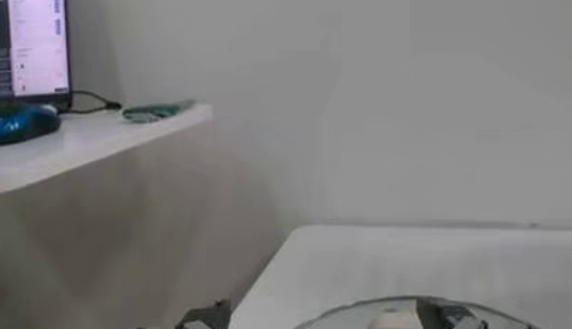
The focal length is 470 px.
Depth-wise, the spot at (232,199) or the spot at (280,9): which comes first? spot at (280,9)
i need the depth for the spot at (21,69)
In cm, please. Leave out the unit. 75.7
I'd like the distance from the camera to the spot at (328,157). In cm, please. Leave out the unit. 73.0
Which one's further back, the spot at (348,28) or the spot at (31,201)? spot at (31,201)
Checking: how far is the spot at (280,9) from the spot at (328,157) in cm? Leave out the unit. 23.0
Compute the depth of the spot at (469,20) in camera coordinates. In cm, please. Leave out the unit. 61.9
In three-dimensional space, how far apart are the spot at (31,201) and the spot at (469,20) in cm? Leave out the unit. 86.4
